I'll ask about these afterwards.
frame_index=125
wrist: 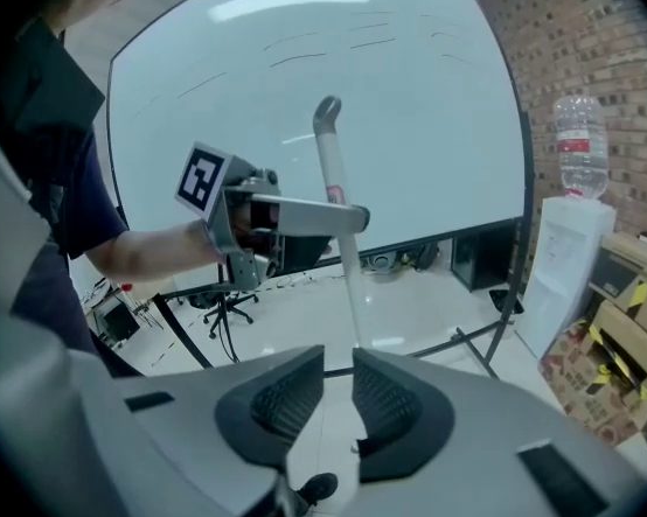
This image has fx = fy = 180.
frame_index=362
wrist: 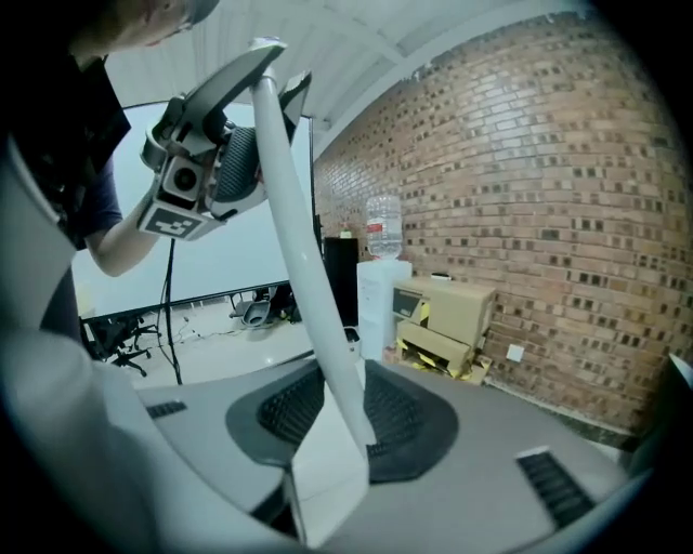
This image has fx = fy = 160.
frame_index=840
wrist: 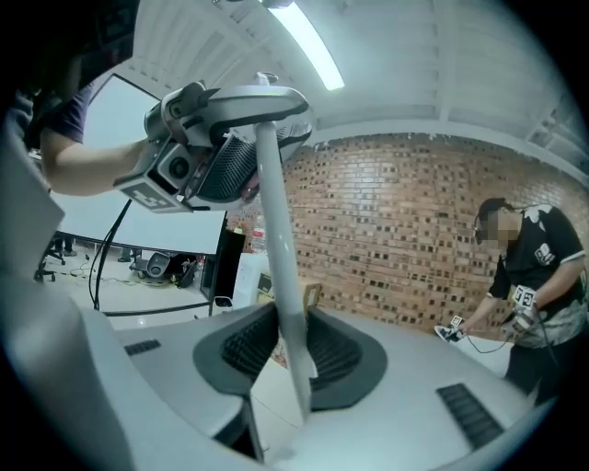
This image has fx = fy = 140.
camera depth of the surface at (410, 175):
101 centimetres
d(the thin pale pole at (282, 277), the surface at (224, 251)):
198 centimetres
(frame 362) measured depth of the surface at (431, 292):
77 centimetres
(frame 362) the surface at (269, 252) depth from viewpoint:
68 centimetres
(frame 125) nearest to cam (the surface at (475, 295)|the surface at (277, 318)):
the surface at (475, 295)
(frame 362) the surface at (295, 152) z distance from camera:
67 centimetres
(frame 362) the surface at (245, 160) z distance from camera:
11 centimetres
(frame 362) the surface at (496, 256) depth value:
70 centimetres
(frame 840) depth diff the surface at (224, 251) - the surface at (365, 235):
63 centimetres
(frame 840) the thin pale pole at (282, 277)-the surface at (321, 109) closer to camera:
the thin pale pole at (282, 277)
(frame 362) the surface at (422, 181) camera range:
100 centimetres
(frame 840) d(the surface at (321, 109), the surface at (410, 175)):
144 centimetres
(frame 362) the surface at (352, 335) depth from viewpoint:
138 centimetres
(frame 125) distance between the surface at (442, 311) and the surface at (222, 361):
179 centimetres
